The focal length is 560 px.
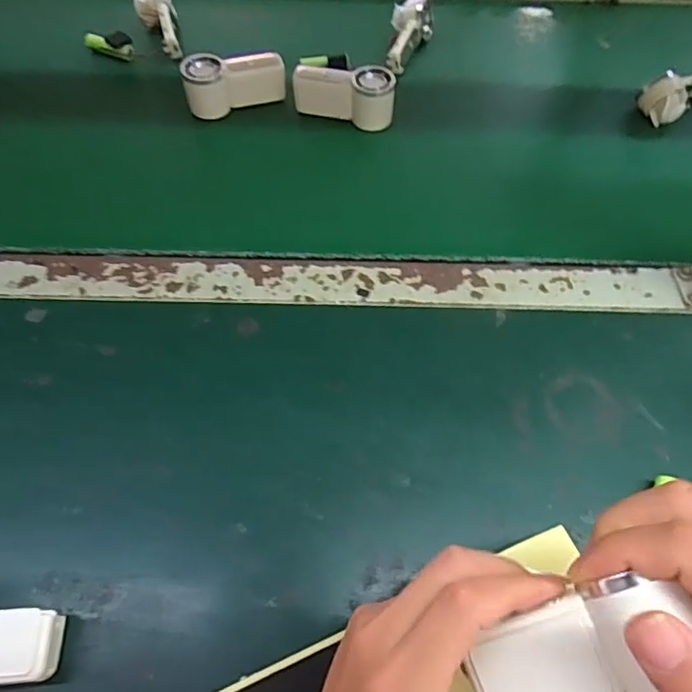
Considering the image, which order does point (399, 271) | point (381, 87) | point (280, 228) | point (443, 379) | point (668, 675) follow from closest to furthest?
point (668, 675) → point (443, 379) → point (399, 271) → point (381, 87) → point (280, 228)

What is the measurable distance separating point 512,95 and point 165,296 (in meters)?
0.426

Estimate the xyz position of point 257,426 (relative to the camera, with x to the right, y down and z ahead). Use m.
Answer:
(-0.058, 0.053, 0.364)

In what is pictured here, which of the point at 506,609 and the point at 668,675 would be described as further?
the point at 506,609

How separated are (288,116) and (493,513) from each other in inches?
17.12

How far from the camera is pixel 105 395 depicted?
378 mm

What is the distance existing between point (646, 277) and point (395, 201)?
296 millimetres

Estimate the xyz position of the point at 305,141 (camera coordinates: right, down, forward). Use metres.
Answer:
(-0.043, -0.217, 0.588)

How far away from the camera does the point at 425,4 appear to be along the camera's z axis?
578 millimetres

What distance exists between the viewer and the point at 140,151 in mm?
543

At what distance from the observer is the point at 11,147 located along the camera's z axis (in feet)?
1.641

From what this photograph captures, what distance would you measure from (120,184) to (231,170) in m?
0.110

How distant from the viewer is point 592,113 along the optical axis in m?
0.575

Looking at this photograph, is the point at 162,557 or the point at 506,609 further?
the point at 162,557

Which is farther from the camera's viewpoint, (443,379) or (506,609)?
(443,379)

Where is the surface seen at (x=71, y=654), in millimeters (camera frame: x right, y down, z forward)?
(-150, 168, 306)

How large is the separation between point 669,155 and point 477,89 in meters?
0.207

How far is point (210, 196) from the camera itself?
584 millimetres

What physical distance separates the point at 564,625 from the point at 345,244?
0.498m

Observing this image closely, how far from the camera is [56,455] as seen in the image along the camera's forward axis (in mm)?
355

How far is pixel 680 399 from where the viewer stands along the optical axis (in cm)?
38.3

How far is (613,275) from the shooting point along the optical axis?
43.8cm

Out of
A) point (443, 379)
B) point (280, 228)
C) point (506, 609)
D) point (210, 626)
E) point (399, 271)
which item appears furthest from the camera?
point (280, 228)
